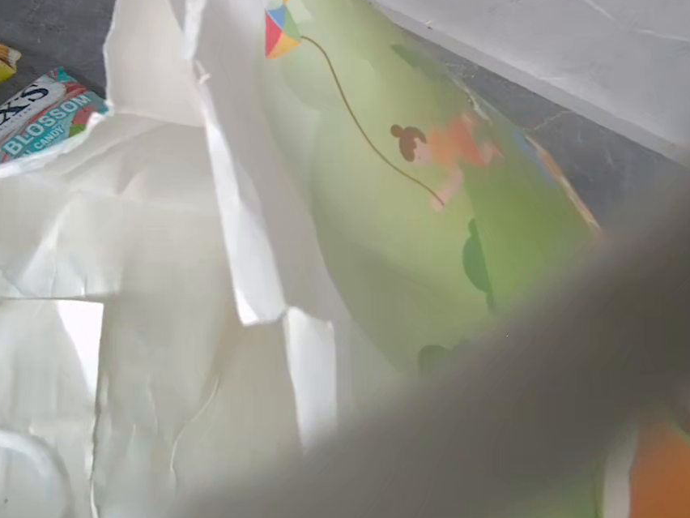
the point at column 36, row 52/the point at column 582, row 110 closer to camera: The point at column 36, row 52.
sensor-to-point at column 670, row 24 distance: 38.9 centimeters.
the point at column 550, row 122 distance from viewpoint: 42.7 centimeters.
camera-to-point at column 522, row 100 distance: 43.3 centimeters.
